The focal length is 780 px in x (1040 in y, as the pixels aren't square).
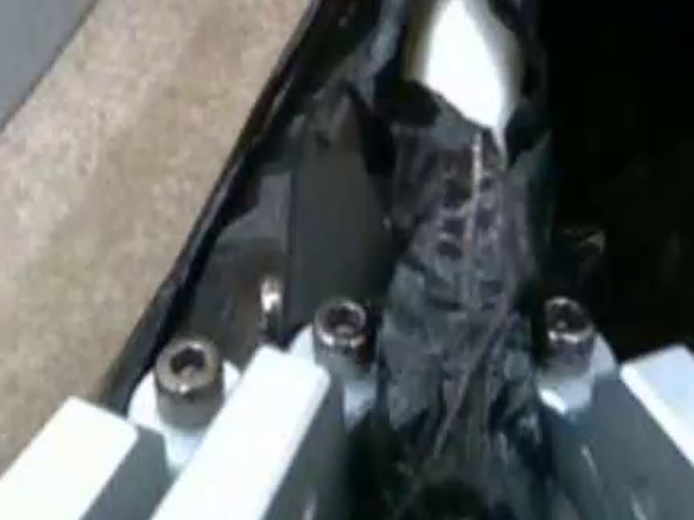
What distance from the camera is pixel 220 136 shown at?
1.841ft

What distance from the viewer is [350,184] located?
0.118 m

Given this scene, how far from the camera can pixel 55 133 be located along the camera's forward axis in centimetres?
55.0

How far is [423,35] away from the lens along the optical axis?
0.113 meters

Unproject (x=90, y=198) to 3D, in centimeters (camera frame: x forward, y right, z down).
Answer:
(52.9, -17.6, -3.2)

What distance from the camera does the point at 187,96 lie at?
1.888ft

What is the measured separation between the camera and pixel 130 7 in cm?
60.9

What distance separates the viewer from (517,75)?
0.110m

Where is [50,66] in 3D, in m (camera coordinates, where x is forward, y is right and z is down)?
(0.569, -0.223, -0.109)

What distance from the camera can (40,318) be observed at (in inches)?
19.12

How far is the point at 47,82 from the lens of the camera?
0.569 metres
